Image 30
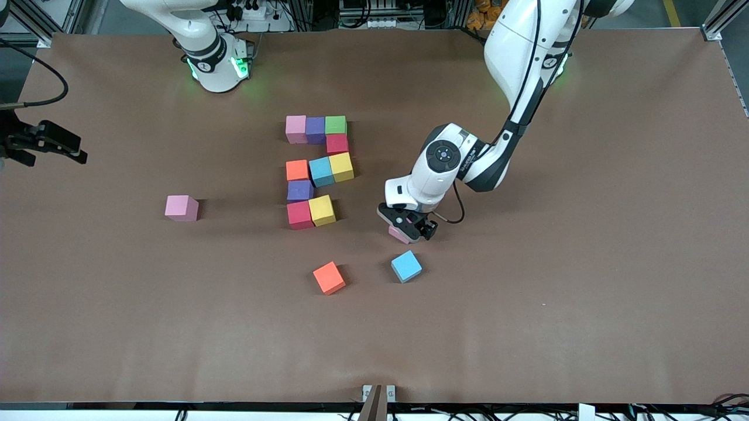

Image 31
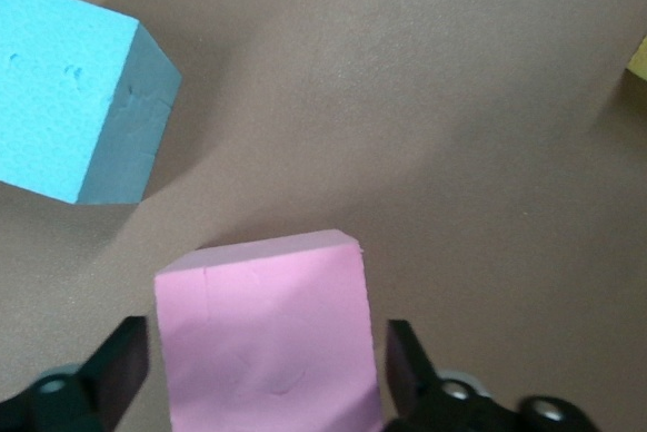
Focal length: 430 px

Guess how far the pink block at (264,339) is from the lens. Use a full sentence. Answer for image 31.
Judging by eye, the pink block at (264,339) is 12.8 centimetres from the camera.
